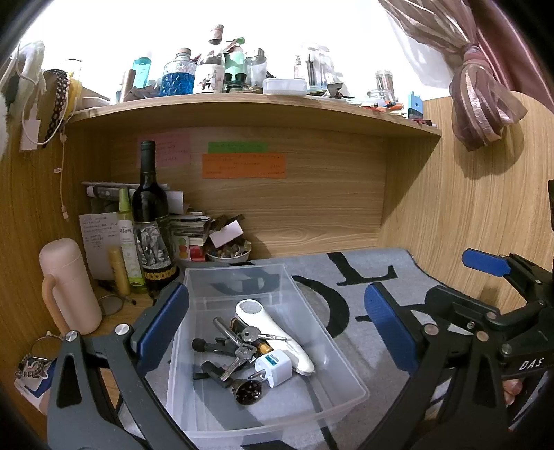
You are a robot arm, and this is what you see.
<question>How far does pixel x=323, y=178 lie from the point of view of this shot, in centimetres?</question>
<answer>54.7 cm.</answer>
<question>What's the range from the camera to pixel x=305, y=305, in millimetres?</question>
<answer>246 mm.</answer>
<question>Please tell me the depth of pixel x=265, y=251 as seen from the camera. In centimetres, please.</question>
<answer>56.8 cm.</answer>
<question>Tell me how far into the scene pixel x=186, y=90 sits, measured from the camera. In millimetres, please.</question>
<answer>273 mm.</answer>
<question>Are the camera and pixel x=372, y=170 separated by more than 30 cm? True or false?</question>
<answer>True.</answer>
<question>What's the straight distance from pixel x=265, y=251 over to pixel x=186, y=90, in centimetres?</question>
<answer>43.1 cm.</answer>
